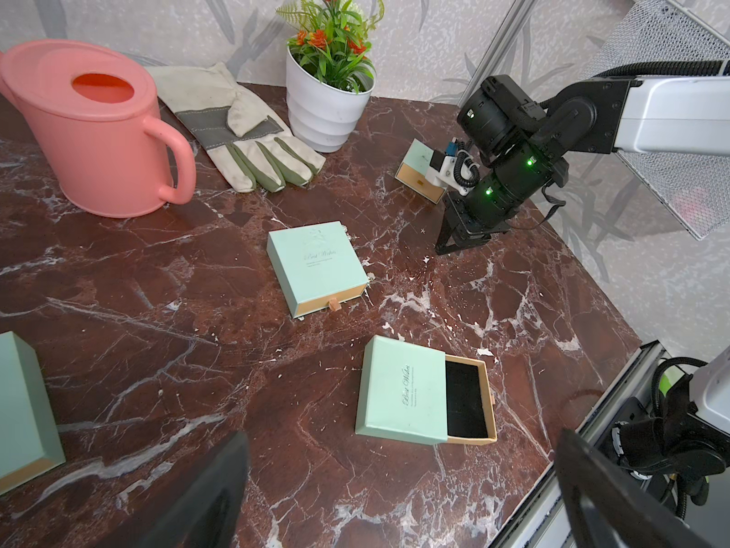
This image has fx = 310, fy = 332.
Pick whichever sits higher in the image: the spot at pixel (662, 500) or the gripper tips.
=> The gripper tips.
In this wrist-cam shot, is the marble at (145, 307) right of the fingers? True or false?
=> False.
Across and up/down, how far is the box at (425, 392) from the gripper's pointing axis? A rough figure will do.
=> 3 centimetres to the right / 17 centimetres down.
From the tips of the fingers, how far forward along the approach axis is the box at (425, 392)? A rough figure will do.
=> 18 centimetres.
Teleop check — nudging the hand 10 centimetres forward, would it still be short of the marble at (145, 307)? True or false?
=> True.
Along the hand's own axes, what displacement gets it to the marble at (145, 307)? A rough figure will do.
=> 25 centimetres to the left / 7 centimetres down / 19 centimetres forward.
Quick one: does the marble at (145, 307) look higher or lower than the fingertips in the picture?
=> Higher.
